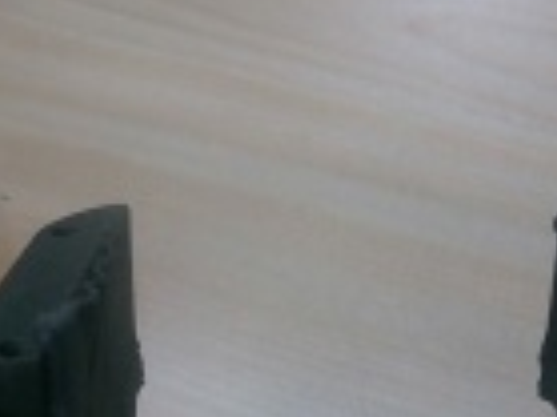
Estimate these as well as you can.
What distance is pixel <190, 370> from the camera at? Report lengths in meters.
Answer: Approximately 0.18 meters
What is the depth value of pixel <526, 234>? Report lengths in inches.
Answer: Approximately 8 inches
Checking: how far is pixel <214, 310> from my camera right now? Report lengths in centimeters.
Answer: Approximately 18 centimeters
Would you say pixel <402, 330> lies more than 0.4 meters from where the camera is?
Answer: No
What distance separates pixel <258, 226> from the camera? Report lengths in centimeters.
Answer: Approximately 20 centimeters
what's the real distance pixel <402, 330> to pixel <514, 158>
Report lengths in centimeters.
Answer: Approximately 5 centimeters
